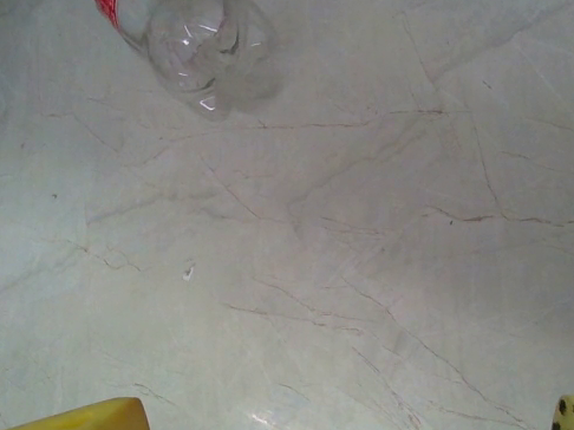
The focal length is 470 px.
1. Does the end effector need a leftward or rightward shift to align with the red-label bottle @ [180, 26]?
left
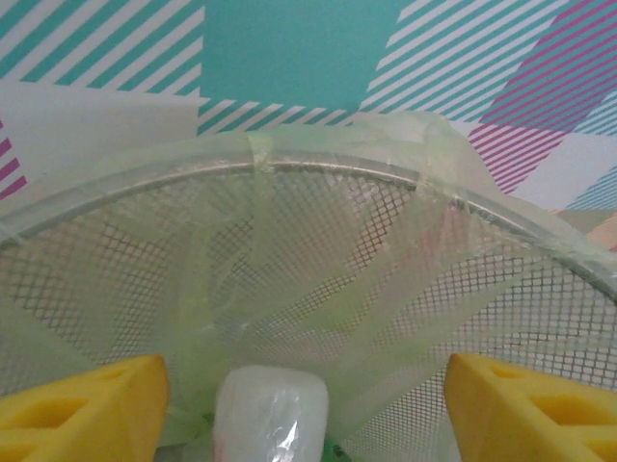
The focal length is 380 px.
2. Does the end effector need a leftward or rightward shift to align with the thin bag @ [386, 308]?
right
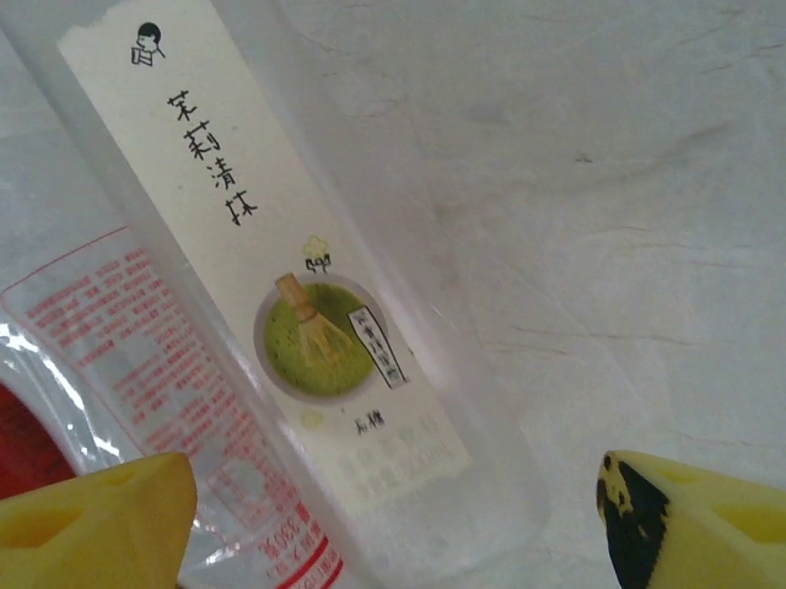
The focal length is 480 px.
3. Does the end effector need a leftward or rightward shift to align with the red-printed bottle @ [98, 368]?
left
